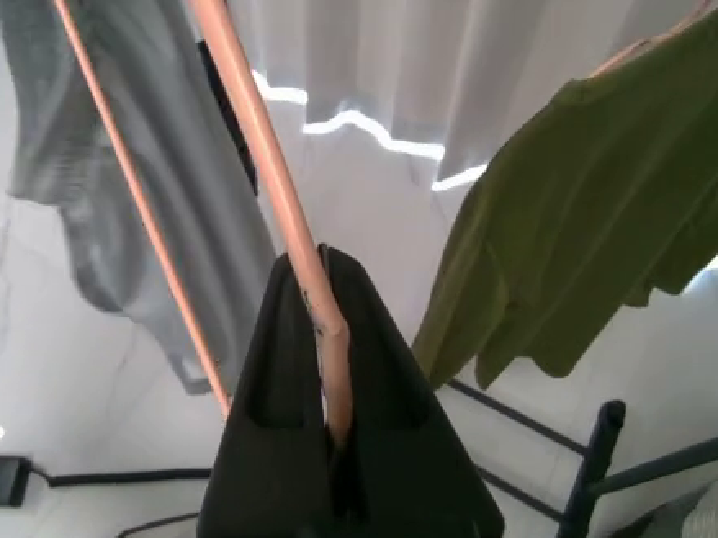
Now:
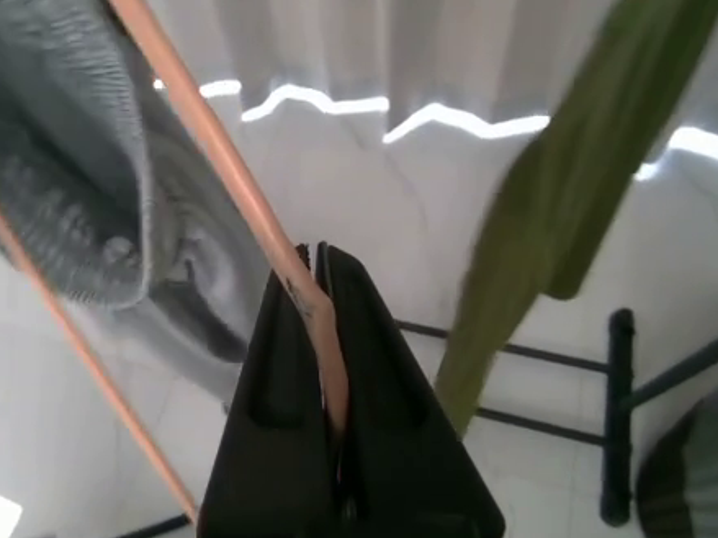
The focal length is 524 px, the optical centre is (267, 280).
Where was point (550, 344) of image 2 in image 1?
[539, 414]
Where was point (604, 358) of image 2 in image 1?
[586, 442]
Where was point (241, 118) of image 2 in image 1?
[302, 129]
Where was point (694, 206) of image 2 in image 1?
[716, 324]
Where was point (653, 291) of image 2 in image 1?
[649, 392]
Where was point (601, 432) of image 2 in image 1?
[562, 510]
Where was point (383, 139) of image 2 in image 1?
[432, 186]
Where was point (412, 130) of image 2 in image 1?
[462, 184]
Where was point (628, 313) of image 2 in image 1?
[622, 406]
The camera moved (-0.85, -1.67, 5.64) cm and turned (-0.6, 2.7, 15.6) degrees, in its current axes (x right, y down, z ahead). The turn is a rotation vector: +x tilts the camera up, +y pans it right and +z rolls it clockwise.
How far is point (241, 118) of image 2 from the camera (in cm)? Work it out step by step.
Same point in image 1: (302, 129)
Lens distortion: small
With the camera's turn undone = (302, 129) rotated by (0.6, -2.7, -15.6) degrees = (235, 123)
Parallax in x = 235 − 241 = -6 px, too small to triangulate
Depth ≈ 149.7 cm
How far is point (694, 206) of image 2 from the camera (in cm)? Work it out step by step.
Same point in image 1: (716, 324)
Lens distortion: too large to triangulate
Depth ≈ 114.1 cm
